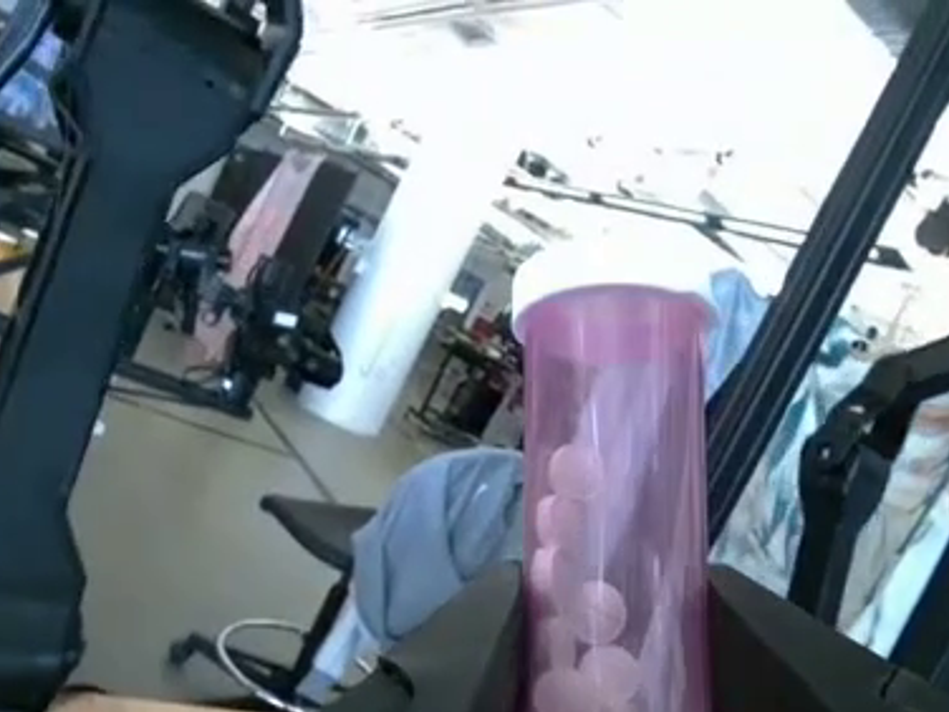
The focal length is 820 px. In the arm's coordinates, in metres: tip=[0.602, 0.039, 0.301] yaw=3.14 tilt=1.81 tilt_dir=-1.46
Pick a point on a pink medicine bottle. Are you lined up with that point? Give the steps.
Pink medicine bottle: pixel (614, 528)
Going straight down, the gripper lands at: (623, 603)
Offset right in the picture ≈ -0.007 m
Offset up in the picture ≈ -0.013 m (measured in the arm's xy plane; from this camera angle, the point appears above the landing spot)
Picture right, in the arm's axes = (cos(yaw), sin(yaw)) = (cos(3.14), sin(3.14)) = (-1.000, 0.002)
Picture up, in the arm's axes = (-sin(yaw), cos(yaw)) = (-0.002, -1.000)
Move = offset right · picture right + offset up · picture up = -0.007 · (-1.000, 0.002) + (-0.013) · (-0.002, -1.000) = (0.007, 0.013) m
Goal = tip + move = (0.602, 0.039) + (0.007, 0.013) = (0.609, 0.052) m
Distance to move = √(0.007² + 0.013²) = 0.015 m
Lined up (within 0.02 m)? 0.015 < 0.02, so yes
